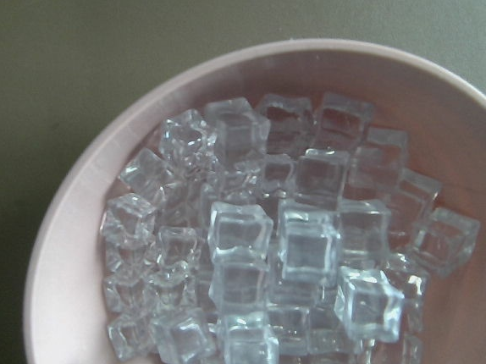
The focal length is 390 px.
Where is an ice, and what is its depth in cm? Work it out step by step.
Pixel: (444, 242)
Edge pixels: (431, 271), (455, 212)
Apparent size = √((455 − 431)² + (271 − 212)²) = 64 px
Physical size ≈ 3.0 cm
Depth = focal length × physical size ÷ apparent size = 390 × 3.0 ÷ 64 = 18.3 cm
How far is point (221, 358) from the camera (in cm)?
19.1
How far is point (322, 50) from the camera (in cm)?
12.6
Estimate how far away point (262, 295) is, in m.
0.181
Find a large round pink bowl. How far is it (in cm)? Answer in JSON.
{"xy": [422, 99], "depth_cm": 15.0}
